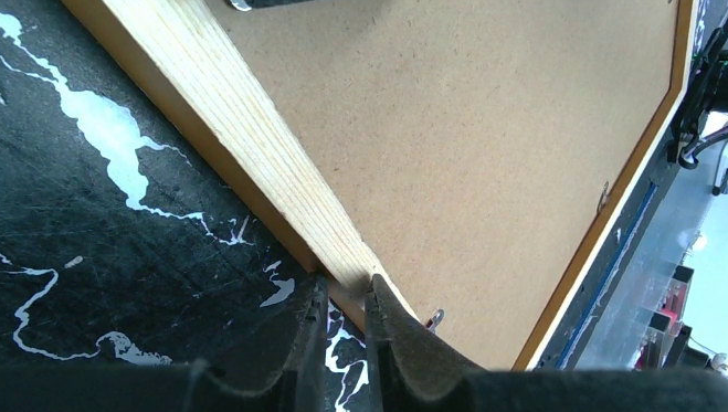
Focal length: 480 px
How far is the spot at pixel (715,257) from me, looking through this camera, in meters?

1.142 meters

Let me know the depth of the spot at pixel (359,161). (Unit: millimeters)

146 millimeters

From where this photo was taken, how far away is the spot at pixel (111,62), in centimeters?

9.5 centimeters

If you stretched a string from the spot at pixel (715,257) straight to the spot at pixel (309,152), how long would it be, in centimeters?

132.9 centimeters

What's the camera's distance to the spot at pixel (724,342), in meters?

1.078 meters

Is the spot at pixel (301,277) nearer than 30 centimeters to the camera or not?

yes

